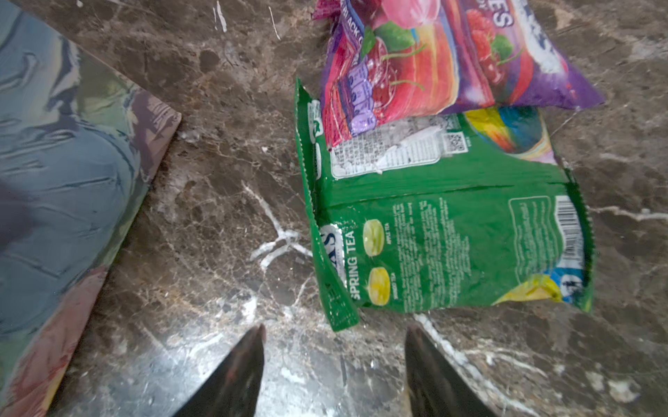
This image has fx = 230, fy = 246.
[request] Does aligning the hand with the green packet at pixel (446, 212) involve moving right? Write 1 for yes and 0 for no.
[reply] 1
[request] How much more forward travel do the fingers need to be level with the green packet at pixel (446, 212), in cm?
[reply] The axial distance from the jaws to the green packet at pixel (446, 212) is 4.0 centimetres.
